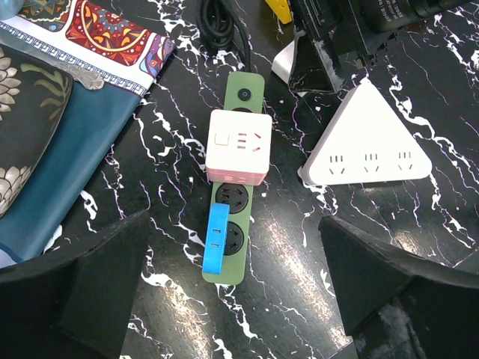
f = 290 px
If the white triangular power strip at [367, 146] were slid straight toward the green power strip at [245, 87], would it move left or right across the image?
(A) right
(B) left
B

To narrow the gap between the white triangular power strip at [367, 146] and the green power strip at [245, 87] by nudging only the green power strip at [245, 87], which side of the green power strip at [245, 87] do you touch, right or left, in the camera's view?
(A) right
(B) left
B

